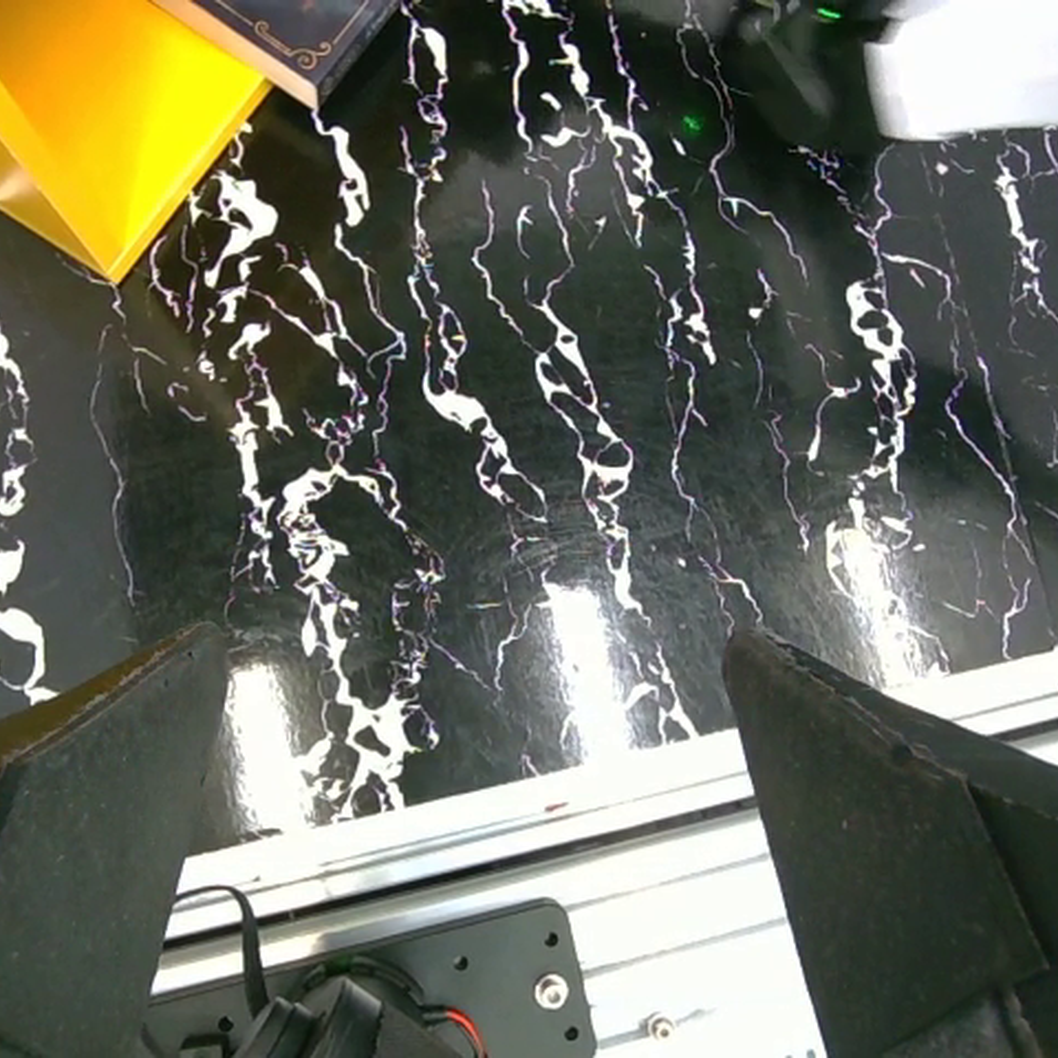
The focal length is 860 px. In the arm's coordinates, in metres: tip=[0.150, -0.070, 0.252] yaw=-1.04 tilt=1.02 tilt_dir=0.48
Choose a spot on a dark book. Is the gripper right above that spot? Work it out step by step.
Dark book: at (303, 42)
Spot straight below the gripper: (440, 658)
Error right in the picture: about -0.072 m
Error up in the picture: about 0.279 m
Picture right, in the arm's axes = (cos(yaw), sin(yaw)) = (cos(-1.04), sin(-1.04)) = (0.506, -0.862)
Picture up, in the arm's axes = (-sin(yaw), cos(yaw)) = (0.862, 0.506)
Move = error right * picture right + error up * picture up = -0.072 * (0.506, -0.862) + 0.279 * (0.862, 0.506) = (0.204, 0.203) m
Target = tip + move = (0.150, -0.070) + (0.204, 0.203) = (0.354, 0.133) m
Length of the move = sqrt(0.204^2 + 0.203^2) = 0.288 m
Lined up (within 0.02 m)? 0.288 >= 0.02, so no
